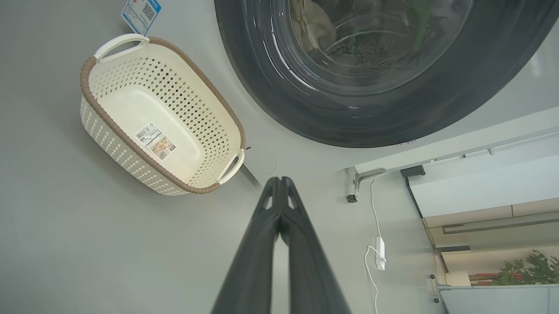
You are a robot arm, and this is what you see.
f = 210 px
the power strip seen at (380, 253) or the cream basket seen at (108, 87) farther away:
The power strip.
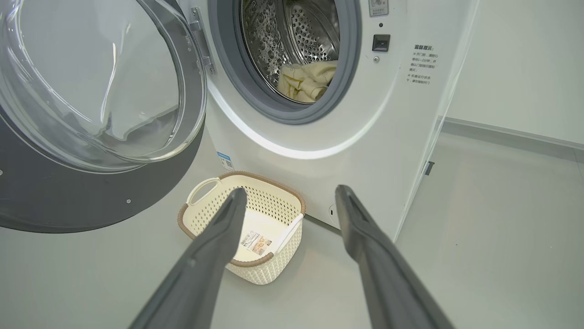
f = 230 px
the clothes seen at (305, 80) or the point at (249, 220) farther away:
The point at (249, 220).
